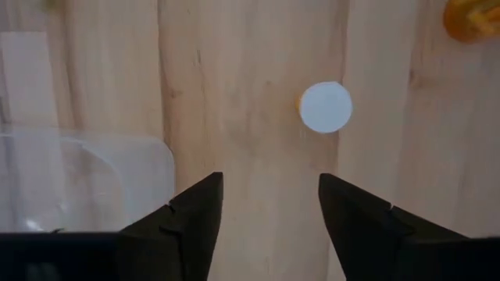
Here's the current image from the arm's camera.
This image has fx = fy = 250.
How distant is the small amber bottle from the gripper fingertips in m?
0.167 m, roughly.
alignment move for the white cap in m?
Approximately 0.028 m to the right and 0.028 m up.
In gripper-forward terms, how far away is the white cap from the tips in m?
0.033 m in the pointing direction.
